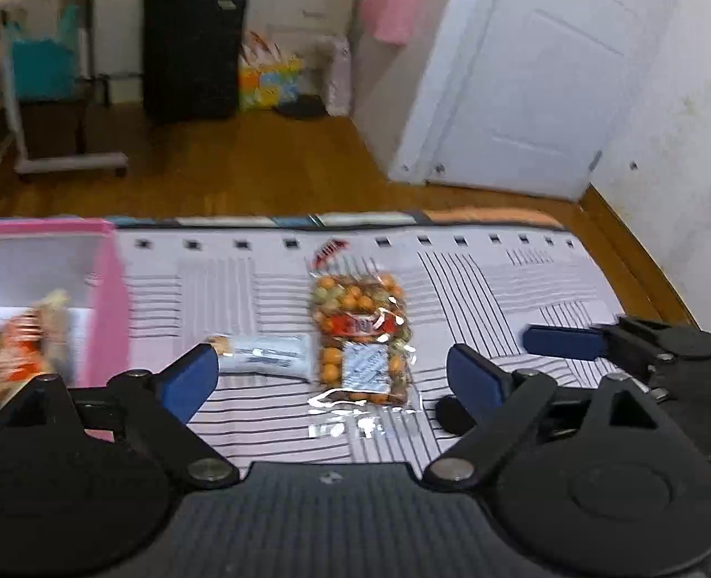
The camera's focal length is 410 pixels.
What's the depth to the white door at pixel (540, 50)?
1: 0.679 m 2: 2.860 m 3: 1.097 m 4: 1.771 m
3
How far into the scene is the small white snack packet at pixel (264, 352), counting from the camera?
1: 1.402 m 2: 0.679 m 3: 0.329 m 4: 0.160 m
3
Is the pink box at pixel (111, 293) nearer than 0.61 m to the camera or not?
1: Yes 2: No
1
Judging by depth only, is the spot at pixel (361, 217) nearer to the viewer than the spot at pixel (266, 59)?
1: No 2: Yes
2
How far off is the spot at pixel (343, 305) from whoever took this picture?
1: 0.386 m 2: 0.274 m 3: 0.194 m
1
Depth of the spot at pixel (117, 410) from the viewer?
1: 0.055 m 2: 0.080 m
2
